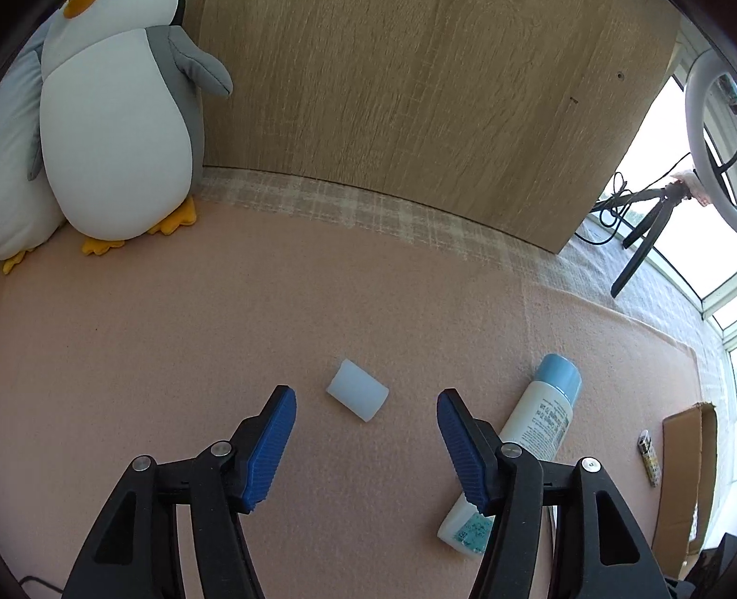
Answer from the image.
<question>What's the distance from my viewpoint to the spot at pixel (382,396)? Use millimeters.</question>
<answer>approximately 147mm</answer>
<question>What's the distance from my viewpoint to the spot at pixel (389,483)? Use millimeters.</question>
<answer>approximately 130mm</answer>
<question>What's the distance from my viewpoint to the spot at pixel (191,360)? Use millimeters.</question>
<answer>approximately 138mm</answer>
